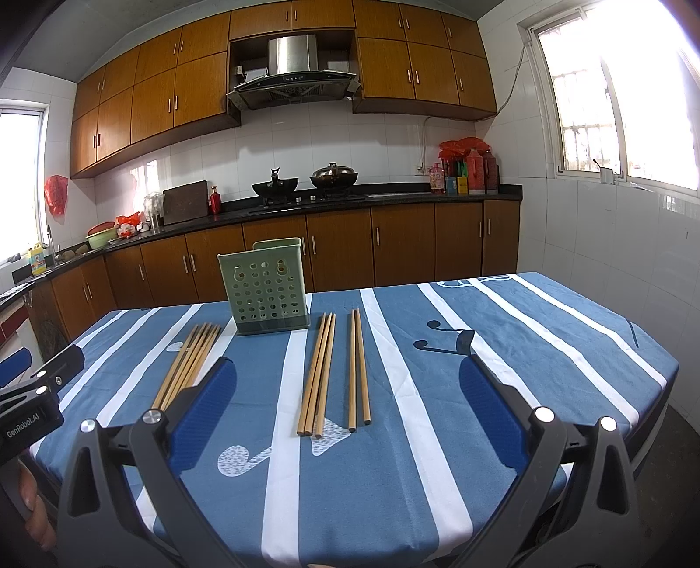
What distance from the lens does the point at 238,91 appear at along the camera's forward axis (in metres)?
1.272

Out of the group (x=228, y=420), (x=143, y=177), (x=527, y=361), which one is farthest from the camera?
(x=143, y=177)

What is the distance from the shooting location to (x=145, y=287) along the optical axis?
4.745 feet

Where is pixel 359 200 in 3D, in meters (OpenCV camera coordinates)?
(0.065, -0.506, 1.565)

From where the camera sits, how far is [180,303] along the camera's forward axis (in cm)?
152.6

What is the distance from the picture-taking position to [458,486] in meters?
0.162

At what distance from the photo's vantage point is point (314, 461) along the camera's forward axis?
0.669 feet

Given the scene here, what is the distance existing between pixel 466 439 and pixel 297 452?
0.160 m

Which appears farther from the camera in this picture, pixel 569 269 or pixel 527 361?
pixel 569 269

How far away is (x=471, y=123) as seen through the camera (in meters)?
1.943

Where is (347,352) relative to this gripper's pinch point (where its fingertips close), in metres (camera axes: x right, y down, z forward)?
(-0.004, 0.058, 0.241)

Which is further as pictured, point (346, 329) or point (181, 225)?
point (181, 225)

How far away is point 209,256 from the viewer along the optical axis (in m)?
1.465

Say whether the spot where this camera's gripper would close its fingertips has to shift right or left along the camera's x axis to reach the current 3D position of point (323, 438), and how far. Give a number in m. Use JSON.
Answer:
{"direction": "left", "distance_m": 0.025}

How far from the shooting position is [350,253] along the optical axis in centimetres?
160.4

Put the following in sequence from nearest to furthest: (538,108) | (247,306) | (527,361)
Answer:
(527,361), (247,306), (538,108)

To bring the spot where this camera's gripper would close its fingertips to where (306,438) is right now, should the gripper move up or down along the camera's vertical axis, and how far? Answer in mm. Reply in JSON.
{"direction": "down", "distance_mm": 113}

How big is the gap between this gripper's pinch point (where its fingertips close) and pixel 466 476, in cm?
16.5

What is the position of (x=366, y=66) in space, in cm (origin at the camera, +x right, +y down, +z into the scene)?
(12.2, -149.8, 138.7)

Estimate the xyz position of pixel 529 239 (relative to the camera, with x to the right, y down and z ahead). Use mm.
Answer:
(1326, -337, 1641)

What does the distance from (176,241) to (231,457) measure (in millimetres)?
1585

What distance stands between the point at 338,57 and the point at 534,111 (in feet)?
5.153

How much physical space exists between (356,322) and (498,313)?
0.862 ft

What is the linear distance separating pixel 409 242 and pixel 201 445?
64.96 inches

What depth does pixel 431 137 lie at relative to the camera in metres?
1.955

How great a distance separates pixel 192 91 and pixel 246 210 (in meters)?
1.005

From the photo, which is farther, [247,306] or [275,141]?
[275,141]
